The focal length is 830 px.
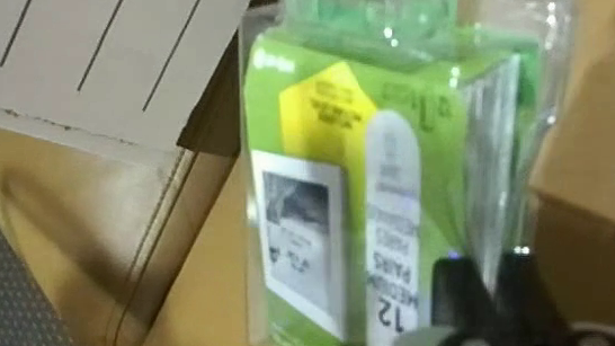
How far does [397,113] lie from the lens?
16.5cm

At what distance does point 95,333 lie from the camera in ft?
1.81

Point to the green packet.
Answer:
(391, 152)

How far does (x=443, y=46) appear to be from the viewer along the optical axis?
169 mm

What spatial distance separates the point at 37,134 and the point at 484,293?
12.36 inches

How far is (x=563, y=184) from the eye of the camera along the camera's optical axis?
0.968ft

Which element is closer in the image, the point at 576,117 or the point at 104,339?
the point at 576,117

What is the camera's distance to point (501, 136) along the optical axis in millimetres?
158

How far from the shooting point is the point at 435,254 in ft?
0.54

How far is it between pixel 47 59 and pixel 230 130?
131 millimetres

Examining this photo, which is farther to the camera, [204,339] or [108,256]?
[108,256]

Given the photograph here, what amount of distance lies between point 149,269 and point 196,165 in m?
0.08

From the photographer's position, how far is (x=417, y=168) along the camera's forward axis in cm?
16.4

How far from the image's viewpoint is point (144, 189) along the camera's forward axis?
0.53 m

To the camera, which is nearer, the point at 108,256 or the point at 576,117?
the point at 576,117

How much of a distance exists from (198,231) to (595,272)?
11.20 inches

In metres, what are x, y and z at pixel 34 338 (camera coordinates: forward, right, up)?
(1.548, -0.508, -0.311)

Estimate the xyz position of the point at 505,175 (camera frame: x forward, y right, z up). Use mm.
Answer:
(159, 38, -1)
